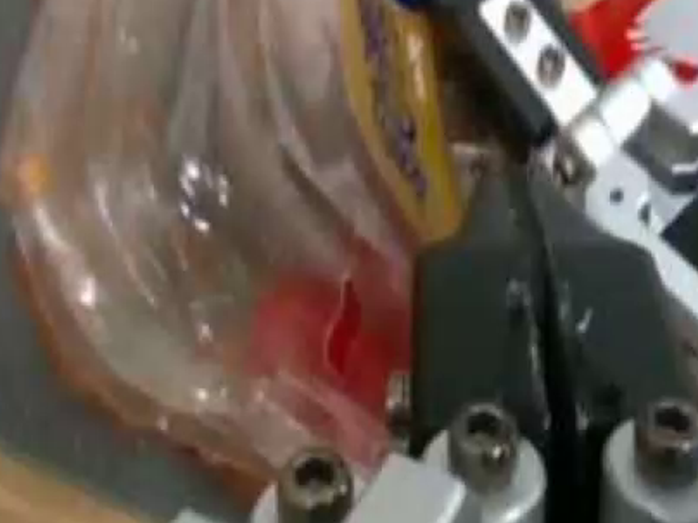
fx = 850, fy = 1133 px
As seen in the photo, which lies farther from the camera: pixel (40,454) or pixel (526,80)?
pixel (526,80)
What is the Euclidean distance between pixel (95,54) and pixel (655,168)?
9.1 centimeters
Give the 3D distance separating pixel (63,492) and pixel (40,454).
0.5 centimeters
